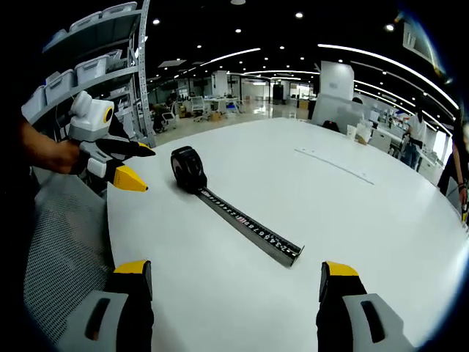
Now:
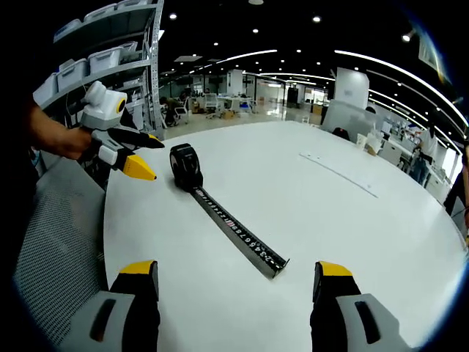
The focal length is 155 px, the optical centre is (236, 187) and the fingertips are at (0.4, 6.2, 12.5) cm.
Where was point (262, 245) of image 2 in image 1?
[276, 236]
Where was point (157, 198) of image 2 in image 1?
[162, 202]
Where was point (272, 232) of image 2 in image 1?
[282, 224]
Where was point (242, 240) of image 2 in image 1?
[257, 234]
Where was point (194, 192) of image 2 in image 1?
[200, 193]
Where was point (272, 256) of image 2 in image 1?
[287, 245]
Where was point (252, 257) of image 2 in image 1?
[268, 249]
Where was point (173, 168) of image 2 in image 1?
[175, 172]
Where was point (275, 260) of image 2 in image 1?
[291, 249]
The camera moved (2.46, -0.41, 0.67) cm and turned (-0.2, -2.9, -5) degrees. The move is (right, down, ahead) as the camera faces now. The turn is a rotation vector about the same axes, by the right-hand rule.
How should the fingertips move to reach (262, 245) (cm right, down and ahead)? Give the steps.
Same point in image 1: (276, 236)
Lens distortion: small
Without the rotation = (276, 236) rotated by (0.2, 2.9, 5) degrees = (280, 240)
Shift in x = 280 - 262 = 18 px
Pixels from centre = 280 - 236 = 44 px
Depth = (focal length * move right - pixels from centre * move ahead) / shift = (155 * 2.46 - 44 * 0.67) / 18 = (381.3 - 29.48) / 18 = 351.82 / 18 = 19.5 cm
Right of the camera ≈ 3.5 cm
Down from the camera ≈ 7.8 cm
From the fingertips = (right, down, depth) - fingertips = (3.5, 7.8, 19.5) - (0.4, 6.2, 12.5) = (3.1, 1.6, 7.0) cm
Between the fingers? no
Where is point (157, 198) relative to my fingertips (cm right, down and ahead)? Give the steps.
Same point in image 1: (162, 202)
Lens distortion: too large to triangulate
Depth by eye ≈ 28.2 cm
Right of the camera ≈ -15.9 cm
Down from the camera ≈ 2.2 cm
From the fingertips = (right, down, depth) - fingertips = (-15.9, 2.2, 28.2) - (0.4, 6.2, 12.5) = (-16.3, -4.0, 15.7) cm
Between the fingers? no
